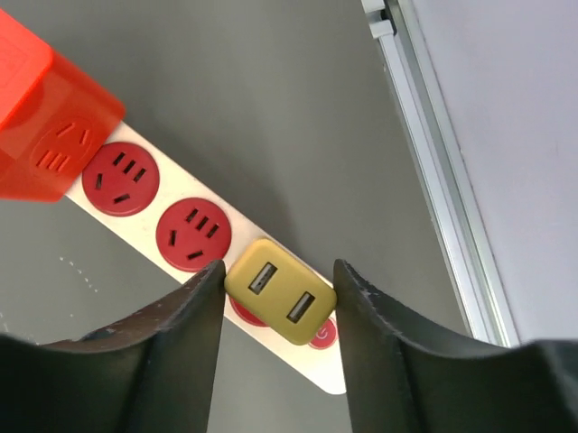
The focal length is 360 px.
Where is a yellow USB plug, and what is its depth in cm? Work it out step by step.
Position in the image: (267, 281)
Opposite edges: (239, 259), (322, 323)
Apparent size = √((322 - 239)² + (323 - 259)²) = 105 px
Physical size ≈ 3.9 cm
Distance = focal length × physical size / apparent size = 360 × 3.9 / 105 = 13.4 cm
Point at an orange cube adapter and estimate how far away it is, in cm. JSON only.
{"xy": [59, 116], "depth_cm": 12.9}
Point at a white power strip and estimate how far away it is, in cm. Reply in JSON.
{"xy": [318, 364], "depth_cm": 17.7}
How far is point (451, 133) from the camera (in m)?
0.234
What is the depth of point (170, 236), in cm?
17.0
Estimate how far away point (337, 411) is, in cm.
21.1
